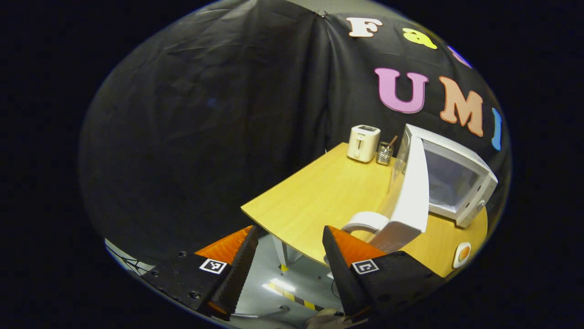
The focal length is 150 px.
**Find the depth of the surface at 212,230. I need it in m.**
0.585 meters.

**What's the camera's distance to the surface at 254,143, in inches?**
23.4 inches.

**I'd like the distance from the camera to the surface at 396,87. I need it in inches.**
20.9 inches.

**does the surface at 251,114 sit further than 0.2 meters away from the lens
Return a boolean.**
True

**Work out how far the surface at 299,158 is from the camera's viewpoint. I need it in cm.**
92.5 centimeters.

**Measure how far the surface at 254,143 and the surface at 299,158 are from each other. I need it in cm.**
39.4 centimeters.

